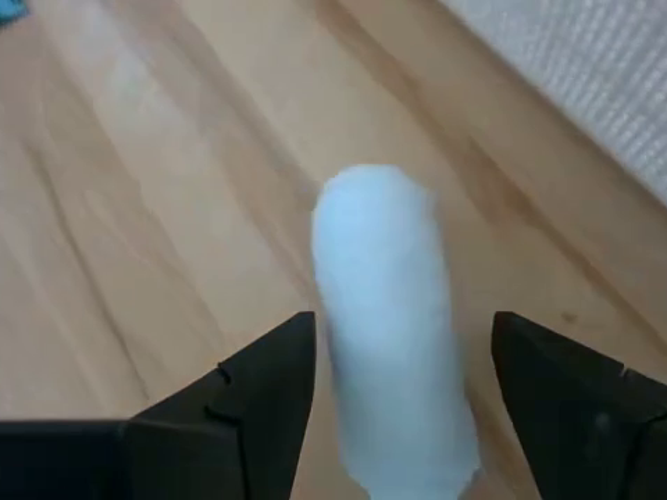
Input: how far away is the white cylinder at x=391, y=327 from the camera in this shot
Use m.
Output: Estimated at 0.109 metres.
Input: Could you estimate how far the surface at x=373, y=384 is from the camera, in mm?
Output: 107 millimetres from the camera.
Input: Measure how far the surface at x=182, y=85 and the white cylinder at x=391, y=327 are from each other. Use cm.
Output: It's about 11.4 centimetres.
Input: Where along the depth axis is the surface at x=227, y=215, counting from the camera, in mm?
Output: Looks like 141 millimetres.
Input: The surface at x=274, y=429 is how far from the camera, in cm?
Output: It's about 7.2 centimetres away.
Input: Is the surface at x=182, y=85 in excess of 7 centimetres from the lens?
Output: Yes
